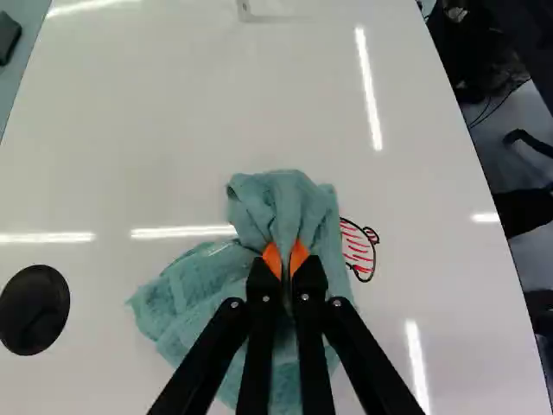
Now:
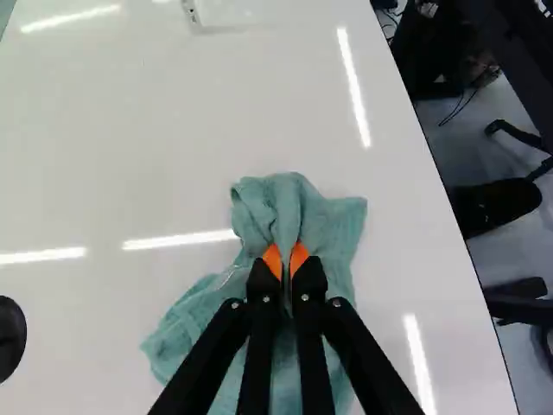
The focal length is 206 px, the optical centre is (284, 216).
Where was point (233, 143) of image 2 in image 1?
[280, 130]
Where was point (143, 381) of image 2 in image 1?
hidden
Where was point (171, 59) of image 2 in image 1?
[219, 45]
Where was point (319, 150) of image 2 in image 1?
[364, 143]
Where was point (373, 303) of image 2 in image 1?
[415, 293]
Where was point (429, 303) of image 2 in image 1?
[468, 297]
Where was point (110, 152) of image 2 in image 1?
[159, 132]
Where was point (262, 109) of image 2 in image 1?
[308, 99]
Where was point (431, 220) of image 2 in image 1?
[473, 218]
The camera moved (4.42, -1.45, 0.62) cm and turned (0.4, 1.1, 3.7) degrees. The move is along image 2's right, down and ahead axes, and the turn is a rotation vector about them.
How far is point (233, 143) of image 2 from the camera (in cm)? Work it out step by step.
In image 1: (280, 130)
Lens distortion: small
Without the rotation = (280, 130) rotated by (-0.4, -1.1, -3.7) degrees = (271, 132)
Disparity in x = 271 - 233 = 38 px
Pixels from centre = 271 - 284 = -13 px
Depth = (focal length * move right - pixels from centre * move ahead) / disparity = (206 * 4.42 - (-13) * 0.62) / 38 = (910.52 - (-8.06)) / 38 = 918.58 / 38 = 24.2 cm
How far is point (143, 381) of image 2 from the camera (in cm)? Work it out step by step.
In image 1: hidden, so can't triangulate
Depth by eye ~ 17.9 cm
